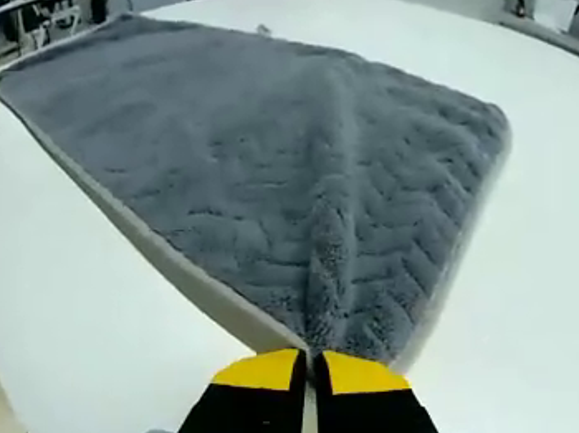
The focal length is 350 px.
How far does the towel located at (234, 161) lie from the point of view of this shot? Around 21.8 cm.
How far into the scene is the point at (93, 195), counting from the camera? Around 19.8 cm.
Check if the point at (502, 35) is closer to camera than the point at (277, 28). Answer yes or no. No.
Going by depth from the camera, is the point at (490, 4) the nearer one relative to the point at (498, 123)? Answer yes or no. No.
